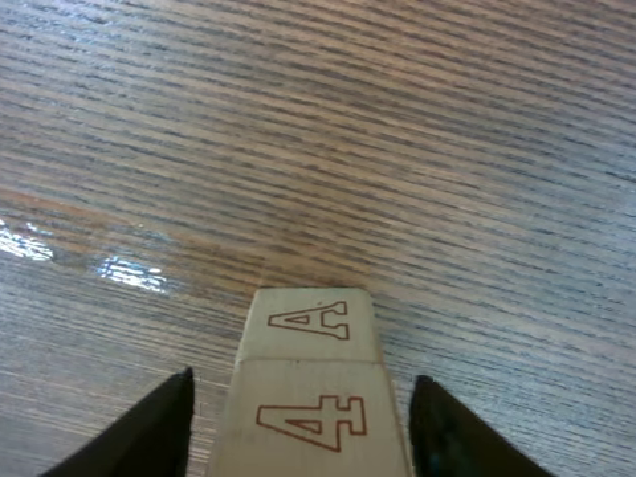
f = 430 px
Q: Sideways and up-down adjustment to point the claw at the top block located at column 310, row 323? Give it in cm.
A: right 0.2, up 1.4
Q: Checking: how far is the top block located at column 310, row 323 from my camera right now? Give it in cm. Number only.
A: 9.6
